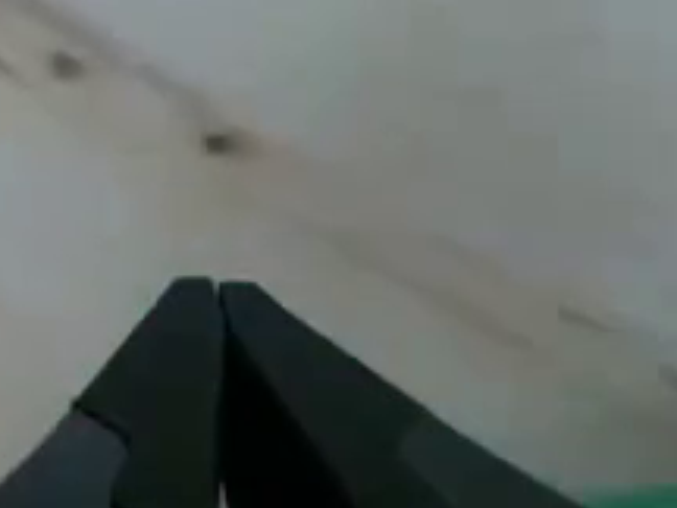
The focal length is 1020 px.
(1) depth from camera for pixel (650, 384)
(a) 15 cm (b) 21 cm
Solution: (a) 15 cm
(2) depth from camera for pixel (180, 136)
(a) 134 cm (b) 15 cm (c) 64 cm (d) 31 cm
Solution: (b) 15 cm
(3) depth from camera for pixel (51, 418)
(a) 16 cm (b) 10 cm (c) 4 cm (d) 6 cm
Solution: (a) 16 cm
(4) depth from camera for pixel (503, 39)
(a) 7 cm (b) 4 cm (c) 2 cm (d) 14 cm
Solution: (d) 14 cm
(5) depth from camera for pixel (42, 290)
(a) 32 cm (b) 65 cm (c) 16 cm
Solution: (c) 16 cm
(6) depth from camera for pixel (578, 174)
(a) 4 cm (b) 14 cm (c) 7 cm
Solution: (b) 14 cm
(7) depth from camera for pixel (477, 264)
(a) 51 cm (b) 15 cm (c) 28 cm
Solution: (b) 15 cm
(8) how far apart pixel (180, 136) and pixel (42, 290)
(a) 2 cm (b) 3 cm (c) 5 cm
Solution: (b) 3 cm
